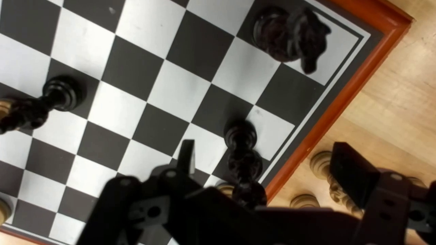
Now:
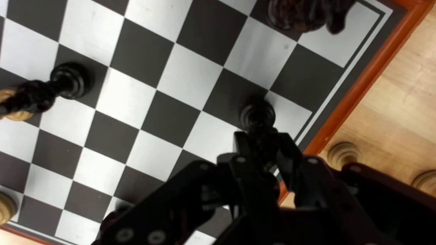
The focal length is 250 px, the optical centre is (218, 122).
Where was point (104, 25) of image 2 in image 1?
[95, 41]
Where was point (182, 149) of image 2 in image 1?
[172, 157]
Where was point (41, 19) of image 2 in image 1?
[33, 34]
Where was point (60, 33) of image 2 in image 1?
[52, 48]
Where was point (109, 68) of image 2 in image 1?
[101, 82]
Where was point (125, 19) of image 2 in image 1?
[116, 36]
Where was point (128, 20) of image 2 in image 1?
[119, 37]
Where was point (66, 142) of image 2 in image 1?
[59, 150]
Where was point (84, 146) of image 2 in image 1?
[77, 154]
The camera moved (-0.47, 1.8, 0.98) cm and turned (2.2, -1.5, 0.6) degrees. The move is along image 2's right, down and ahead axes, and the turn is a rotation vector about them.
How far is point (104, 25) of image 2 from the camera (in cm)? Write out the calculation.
In image 1: (95, 41)
Lens distortion: small
Without the rotation = (95, 41) rotated by (-2.2, 1.5, -0.6) degrees = (104, 54)
Disparity in y = 54 - 25 = 29 px
Pixels from centre = 54 - 122 = -68 px
Depth = (focal length · move down - pixels from centre · move ahead) / disparity = (250 · 1.8 - (-68) · 0.98) / 29 = (450 - (-66.64)) / 29 = 516.64 / 29 = 17.8 cm
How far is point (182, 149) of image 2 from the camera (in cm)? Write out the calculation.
In image 1: (172, 157)
Lens distortion: small
Without the rotation = (172, 157) rotated by (-2.2, 1.5, -0.6) degrees = (179, 167)
Disparity in y = 167 - 149 = 18 px
Pixels from centre = 167 - 122 = 45 px
Depth = (focal length · move down - pixels from centre · move ahead) / disparity = (250 · 1.8 - 45 · 0.98) / 18 = (450 - 44.1) / 18 = 405.9 / 18 = 22.5 cm
